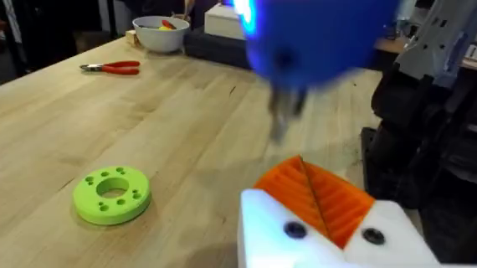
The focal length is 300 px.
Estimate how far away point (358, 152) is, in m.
0.522
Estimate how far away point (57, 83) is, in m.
0.642
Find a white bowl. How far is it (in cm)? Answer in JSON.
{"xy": [161, 33], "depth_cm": 78.5}
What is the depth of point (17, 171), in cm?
41.0
